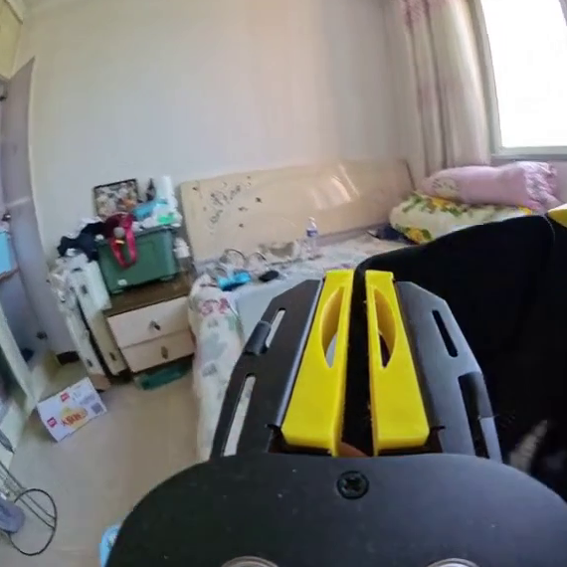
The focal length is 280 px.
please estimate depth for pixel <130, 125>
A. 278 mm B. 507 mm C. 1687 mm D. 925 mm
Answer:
C
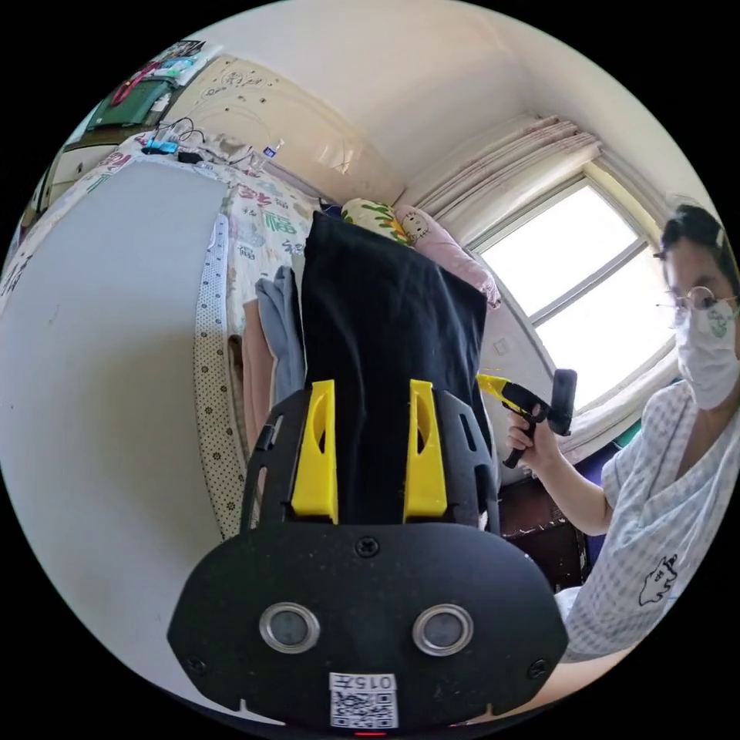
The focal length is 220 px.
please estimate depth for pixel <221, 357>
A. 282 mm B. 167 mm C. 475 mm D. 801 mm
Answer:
A
